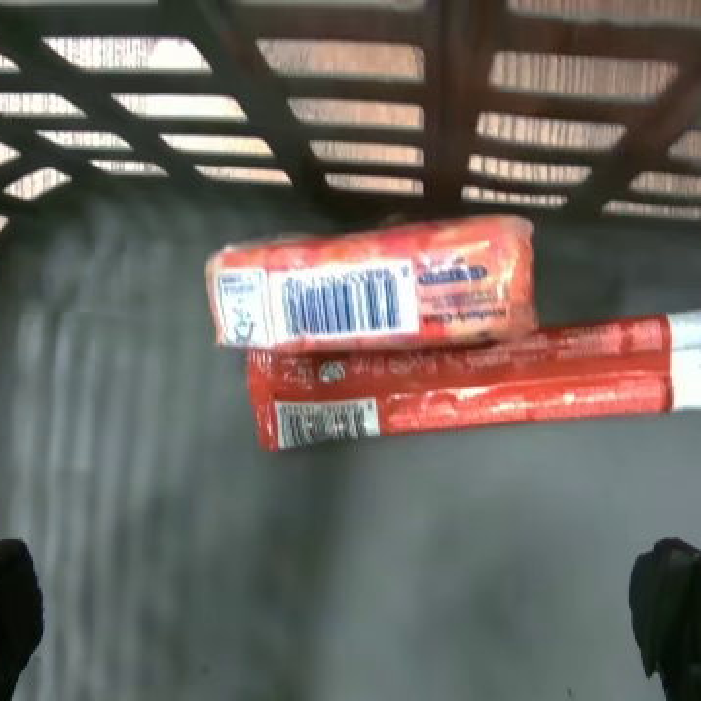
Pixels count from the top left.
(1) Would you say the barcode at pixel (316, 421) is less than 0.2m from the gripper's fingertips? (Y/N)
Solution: Y
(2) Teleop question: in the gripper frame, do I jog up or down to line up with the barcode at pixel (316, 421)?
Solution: down
